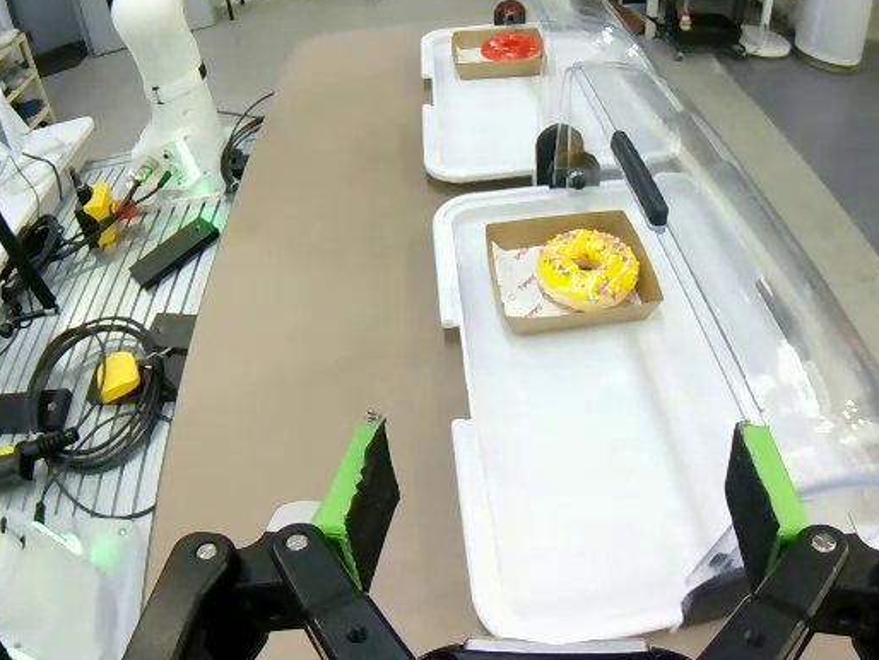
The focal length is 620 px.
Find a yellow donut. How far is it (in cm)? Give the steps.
Location: (589, 271)
Opposite edges: (537, 271), (638, 271)
Apparent size = 638 − 537 = 101 px
Real size ≈ 9.1 cm
Distance = focal length × real size ÷ apparent size = 620 × 9.1 ÷ 101 = 55.9 cm
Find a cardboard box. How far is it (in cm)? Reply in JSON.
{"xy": [532, 231], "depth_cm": 61.6}
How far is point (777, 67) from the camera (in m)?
2.987
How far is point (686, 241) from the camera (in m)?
0.349
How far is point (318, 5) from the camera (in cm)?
368.6
